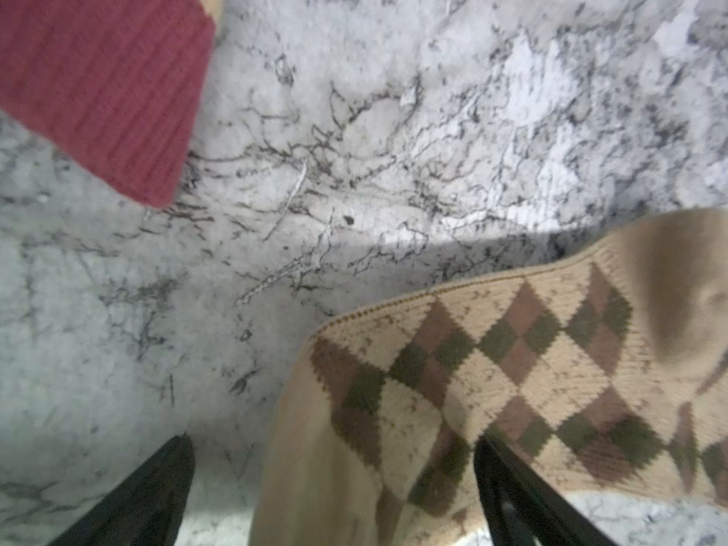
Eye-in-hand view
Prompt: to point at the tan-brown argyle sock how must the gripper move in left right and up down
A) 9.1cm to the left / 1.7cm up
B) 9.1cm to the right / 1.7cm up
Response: B

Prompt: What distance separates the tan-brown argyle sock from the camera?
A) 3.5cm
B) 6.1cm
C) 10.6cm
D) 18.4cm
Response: C

